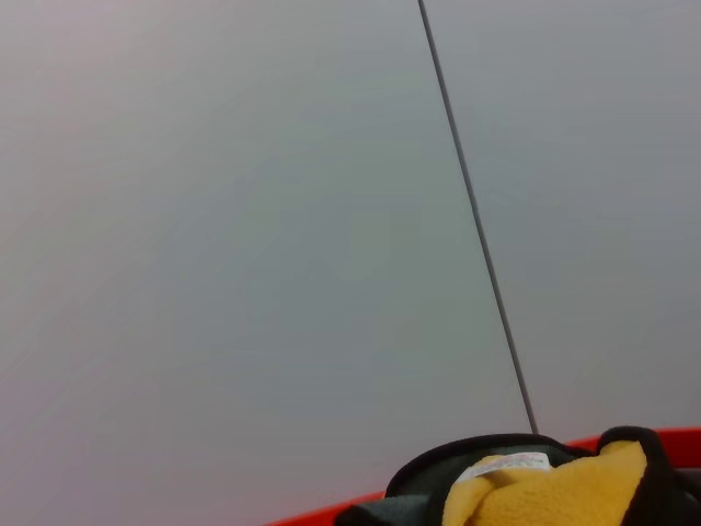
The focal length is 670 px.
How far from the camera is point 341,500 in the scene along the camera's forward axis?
1.598ft

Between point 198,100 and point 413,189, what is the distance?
183 millimetres

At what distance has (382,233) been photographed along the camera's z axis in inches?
20.75

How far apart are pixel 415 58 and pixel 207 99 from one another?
0.572 feet

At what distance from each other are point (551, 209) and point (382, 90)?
170mm

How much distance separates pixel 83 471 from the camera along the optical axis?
46.4 centimetres

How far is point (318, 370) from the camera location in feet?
1.641

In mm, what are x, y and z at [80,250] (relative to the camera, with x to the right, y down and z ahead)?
(-192, -11, 491)

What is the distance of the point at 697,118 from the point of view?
22.45 inches

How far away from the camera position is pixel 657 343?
541 mm

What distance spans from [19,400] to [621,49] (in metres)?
0.549

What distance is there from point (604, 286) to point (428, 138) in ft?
0.611

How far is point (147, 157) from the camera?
0.512 m

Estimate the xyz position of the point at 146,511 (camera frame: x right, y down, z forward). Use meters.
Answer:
(-0.136, 0.169, 0.465)

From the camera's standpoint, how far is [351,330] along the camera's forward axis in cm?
50.9

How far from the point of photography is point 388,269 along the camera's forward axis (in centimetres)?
52.2

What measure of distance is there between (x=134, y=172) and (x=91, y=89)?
0.074m

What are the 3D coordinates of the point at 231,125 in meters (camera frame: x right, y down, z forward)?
(-0.088, -0.111, 0.526)
